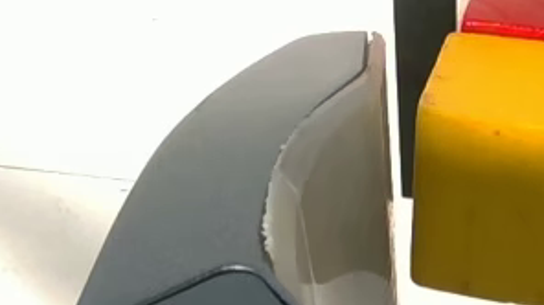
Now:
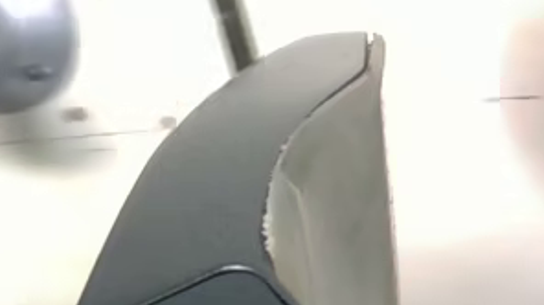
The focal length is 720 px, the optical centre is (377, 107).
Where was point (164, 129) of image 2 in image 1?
out of view
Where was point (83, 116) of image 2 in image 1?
out of view
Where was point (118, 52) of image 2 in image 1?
out of view
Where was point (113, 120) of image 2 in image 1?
out of view
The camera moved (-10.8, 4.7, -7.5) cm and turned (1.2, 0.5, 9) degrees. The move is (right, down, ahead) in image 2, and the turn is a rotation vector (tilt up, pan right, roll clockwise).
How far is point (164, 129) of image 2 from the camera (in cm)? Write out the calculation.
Match in image 1: out of view, so can't triangulate
Depth: about 36.3 cm
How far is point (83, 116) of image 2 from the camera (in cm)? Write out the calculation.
Match in image 1: out of view, so can't triangulate
Depth: about 36.8 cm
